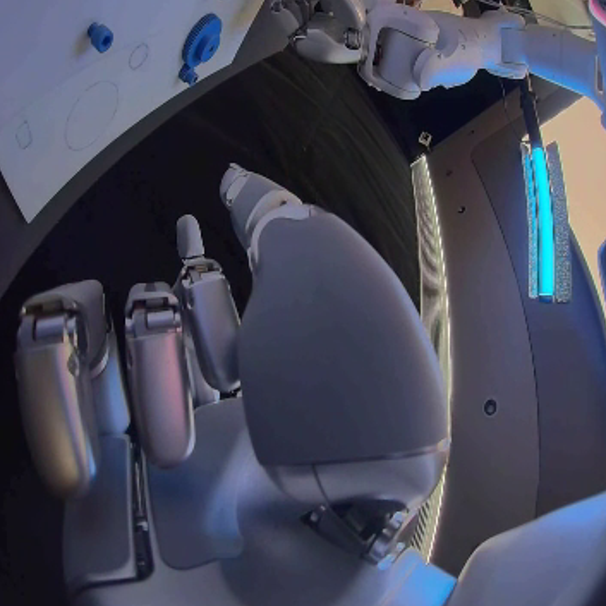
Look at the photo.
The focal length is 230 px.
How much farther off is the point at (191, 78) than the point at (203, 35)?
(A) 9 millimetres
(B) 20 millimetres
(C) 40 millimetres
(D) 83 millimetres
C
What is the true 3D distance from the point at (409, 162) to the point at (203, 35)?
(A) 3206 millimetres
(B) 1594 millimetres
A
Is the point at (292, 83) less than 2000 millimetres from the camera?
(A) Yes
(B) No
A
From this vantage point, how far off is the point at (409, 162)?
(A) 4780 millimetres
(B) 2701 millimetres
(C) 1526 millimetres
B
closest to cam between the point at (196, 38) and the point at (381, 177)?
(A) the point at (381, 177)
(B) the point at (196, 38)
B
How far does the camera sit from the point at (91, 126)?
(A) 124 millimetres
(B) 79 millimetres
A
